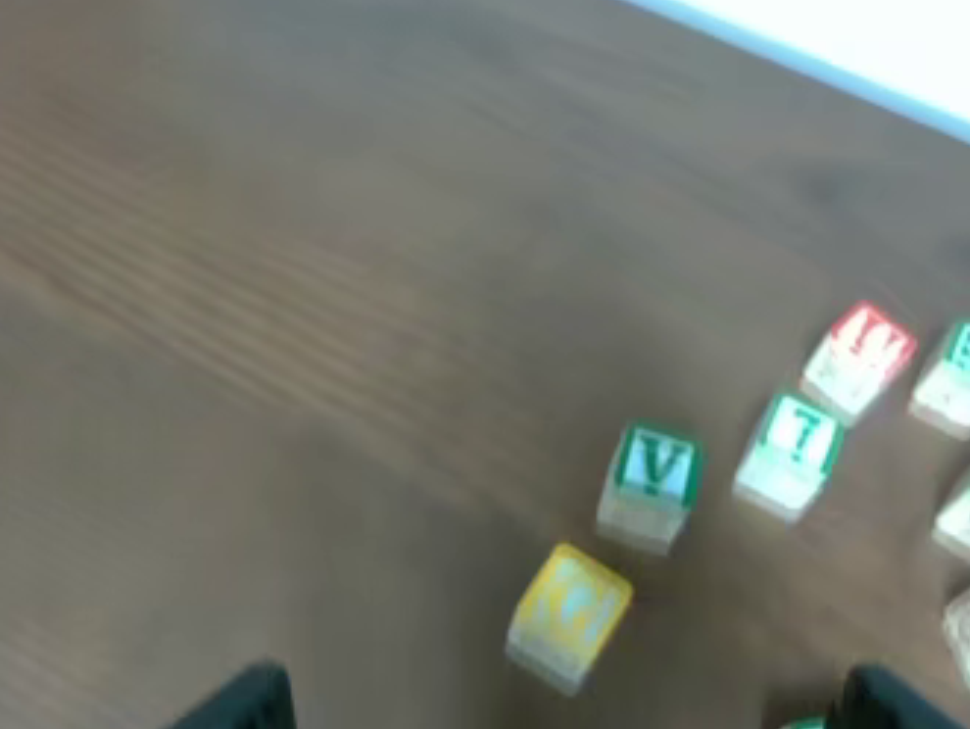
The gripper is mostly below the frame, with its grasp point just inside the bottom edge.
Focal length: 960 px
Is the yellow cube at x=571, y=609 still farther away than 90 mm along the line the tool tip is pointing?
yes

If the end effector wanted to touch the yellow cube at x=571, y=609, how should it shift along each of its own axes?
right: 5 mm, then down: 132 mm, then forward: 178 mm

